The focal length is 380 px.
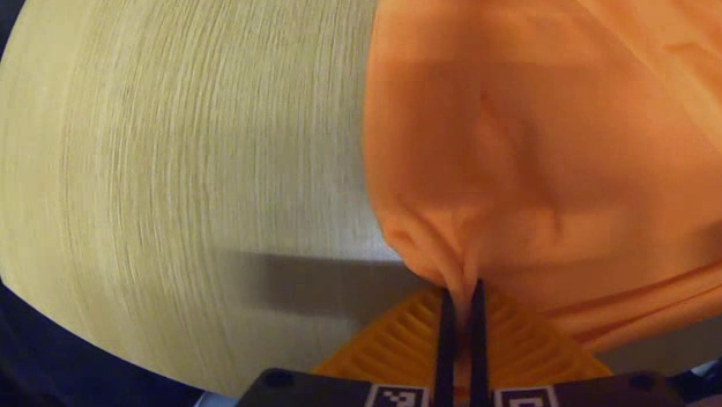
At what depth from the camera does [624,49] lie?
0.130m

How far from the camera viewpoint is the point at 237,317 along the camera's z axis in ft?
0.542

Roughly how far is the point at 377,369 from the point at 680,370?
0.176m

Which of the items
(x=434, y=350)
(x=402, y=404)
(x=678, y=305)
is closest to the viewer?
(x=402, y=404)

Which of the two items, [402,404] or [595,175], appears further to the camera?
[595,175]

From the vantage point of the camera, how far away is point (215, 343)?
0.551 feet

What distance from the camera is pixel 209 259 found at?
0.166m

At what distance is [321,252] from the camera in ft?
0.515

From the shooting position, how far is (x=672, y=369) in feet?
0.430

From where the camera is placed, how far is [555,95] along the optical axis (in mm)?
137

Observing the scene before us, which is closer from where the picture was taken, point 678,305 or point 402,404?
point 402,404

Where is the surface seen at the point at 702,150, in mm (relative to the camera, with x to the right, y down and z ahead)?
(168, -21, 125)

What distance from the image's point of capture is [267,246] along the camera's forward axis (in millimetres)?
161

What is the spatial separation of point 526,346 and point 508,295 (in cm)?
4.4

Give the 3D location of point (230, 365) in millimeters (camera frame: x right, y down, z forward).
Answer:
(-73, 97, 167)

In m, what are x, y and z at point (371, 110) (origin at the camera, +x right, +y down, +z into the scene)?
(0.003, -0.041, 0.143)

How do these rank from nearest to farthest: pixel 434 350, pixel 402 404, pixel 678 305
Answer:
pixel 402 404, pixel 434 350, pixel 678 305

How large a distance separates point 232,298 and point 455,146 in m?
0.129

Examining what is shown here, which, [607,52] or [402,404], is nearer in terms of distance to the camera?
[402,404]

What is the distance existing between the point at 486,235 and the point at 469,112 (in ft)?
0.189

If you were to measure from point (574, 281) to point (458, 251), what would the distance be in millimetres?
55

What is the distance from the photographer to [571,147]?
13.6 cm

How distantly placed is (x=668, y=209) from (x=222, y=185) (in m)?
0.208
